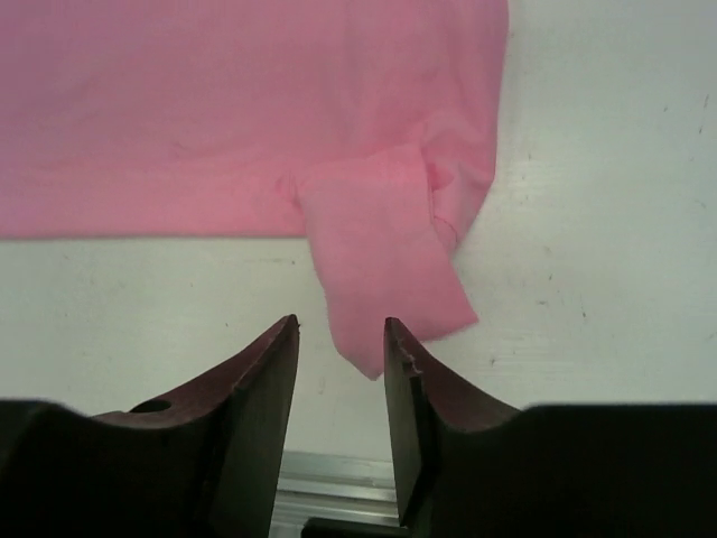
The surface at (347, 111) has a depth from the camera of 0.324 m.
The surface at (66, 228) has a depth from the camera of 0.379 m.
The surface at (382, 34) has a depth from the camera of 0.314 m.
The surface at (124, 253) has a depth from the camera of 0.371 m.
